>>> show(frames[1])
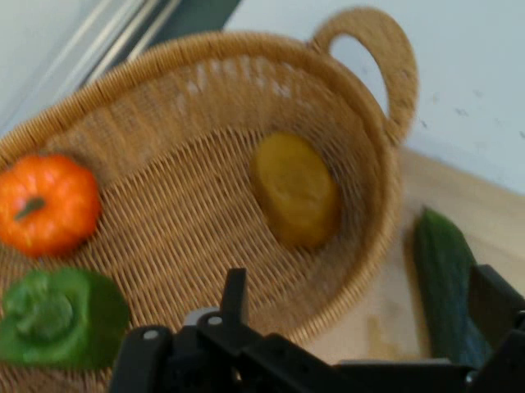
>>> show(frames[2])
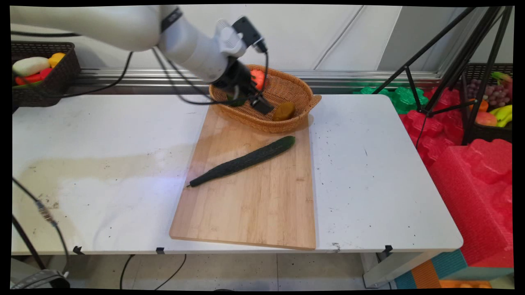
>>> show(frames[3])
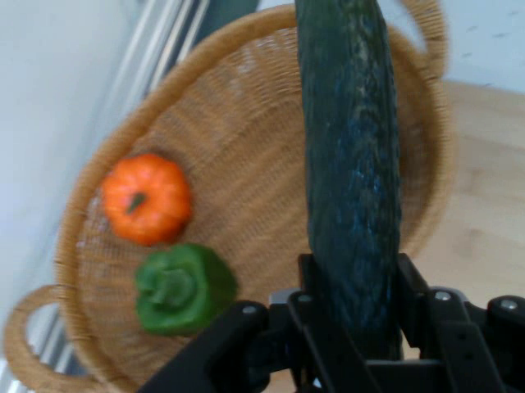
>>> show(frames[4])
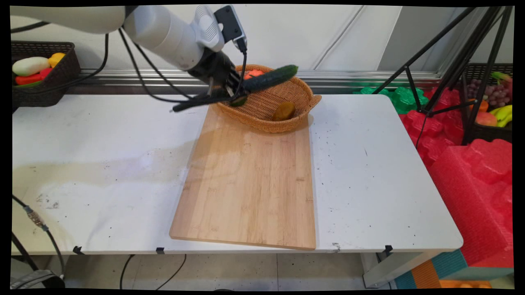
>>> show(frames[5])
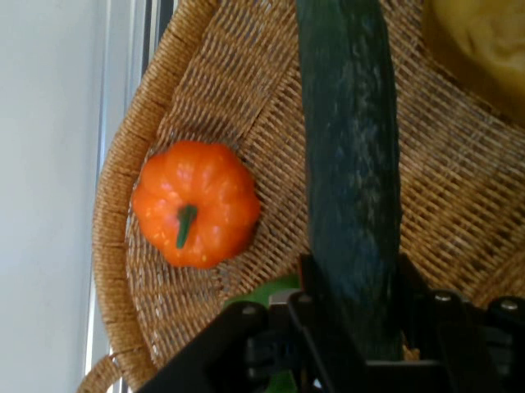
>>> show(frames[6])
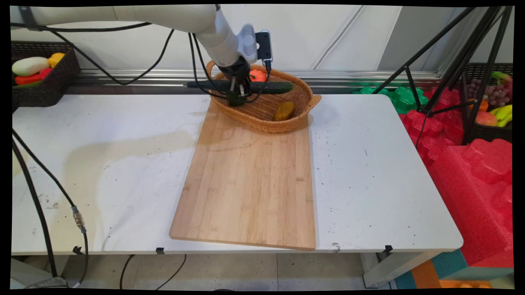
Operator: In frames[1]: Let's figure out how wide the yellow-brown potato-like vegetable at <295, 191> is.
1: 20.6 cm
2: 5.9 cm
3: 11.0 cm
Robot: 2: 5.9 cm
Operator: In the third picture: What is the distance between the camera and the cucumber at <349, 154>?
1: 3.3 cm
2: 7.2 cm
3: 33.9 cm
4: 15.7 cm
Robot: 4: 15.7 cm
